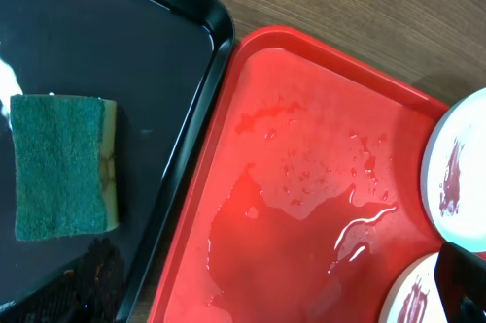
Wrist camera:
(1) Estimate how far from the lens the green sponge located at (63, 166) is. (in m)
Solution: 0.201m from the camera.
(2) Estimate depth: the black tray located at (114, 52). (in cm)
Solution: 23.0cm from the camera.
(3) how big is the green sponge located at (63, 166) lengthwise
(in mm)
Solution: Around 89mm, longest side.
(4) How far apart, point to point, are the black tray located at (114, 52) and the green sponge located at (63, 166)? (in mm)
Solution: approx 88mm
